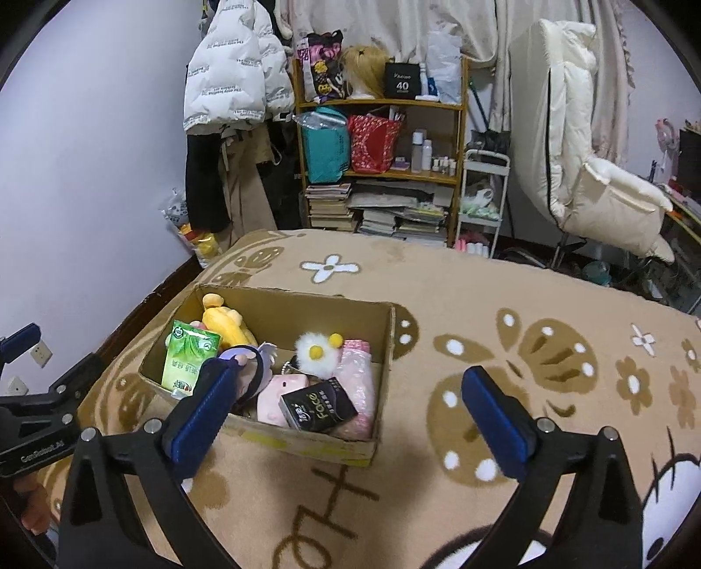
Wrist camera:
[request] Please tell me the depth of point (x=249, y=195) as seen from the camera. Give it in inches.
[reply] about 43.0 inches
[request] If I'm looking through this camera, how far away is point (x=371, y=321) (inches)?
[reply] about 11.4 inches
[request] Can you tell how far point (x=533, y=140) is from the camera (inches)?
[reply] about 23.6 inches
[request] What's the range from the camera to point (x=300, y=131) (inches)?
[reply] about 38.1 inches
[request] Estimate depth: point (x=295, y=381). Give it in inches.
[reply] about 10.6 inches
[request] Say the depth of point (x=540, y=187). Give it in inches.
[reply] about 25.0 inches
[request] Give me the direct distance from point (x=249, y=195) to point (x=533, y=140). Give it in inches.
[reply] about 44.7 inches
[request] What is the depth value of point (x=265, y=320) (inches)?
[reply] about 12.7 inches
